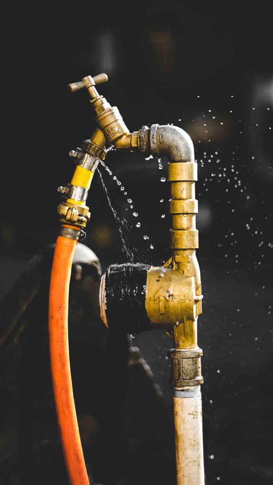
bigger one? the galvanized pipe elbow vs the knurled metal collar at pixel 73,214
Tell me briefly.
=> The galvanized pipe elbow, in real size.
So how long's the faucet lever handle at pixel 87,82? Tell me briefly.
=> I'd guess 0.048 metres.
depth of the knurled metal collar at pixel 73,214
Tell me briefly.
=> Looks like 0.761 metres.
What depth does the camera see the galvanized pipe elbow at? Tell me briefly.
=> The galvanized pipe elbow sits about 0.759 metres away.
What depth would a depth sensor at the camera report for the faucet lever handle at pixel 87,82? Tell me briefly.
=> The depth is 0.770 metres.
